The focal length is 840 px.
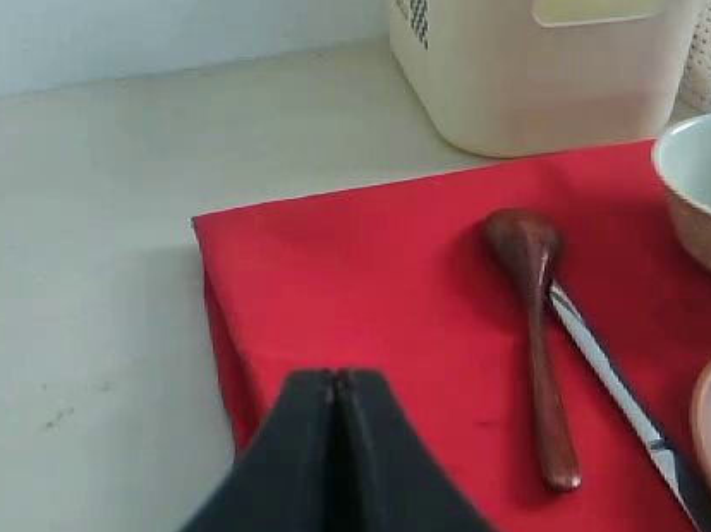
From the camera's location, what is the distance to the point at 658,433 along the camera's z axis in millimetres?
353

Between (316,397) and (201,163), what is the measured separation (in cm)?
45.8

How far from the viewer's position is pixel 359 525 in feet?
0.275

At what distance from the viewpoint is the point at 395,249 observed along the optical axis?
1.463 feet

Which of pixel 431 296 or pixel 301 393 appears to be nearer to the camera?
pixel 301 393

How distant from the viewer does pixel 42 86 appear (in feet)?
2.091

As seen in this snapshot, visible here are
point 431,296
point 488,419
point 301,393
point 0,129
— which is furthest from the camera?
point 0,129

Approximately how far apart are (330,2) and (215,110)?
5.69 inches

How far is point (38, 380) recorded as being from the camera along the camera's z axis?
392 mm

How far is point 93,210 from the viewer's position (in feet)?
1.658

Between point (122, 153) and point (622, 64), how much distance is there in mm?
322

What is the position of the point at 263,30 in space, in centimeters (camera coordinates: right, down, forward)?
(-7.4, -18.9, 66.5)

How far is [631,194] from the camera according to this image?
477 mm

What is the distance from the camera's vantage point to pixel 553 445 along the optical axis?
346mm

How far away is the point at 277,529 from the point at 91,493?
0.949 ft

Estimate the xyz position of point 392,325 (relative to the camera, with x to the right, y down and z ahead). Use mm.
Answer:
(17, 28, 404)

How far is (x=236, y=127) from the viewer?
1.913 feet

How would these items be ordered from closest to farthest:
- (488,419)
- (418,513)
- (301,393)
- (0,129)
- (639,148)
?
(418,513) < (301,393) < (488,419) < (639,148) < (0,129)

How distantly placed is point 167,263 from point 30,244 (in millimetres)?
84

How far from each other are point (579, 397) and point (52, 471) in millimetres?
223

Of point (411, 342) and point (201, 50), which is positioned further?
point (201, 50)

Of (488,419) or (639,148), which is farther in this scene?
(639,148)

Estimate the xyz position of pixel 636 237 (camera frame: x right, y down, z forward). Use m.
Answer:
(0.148, -0.015, 0.451)
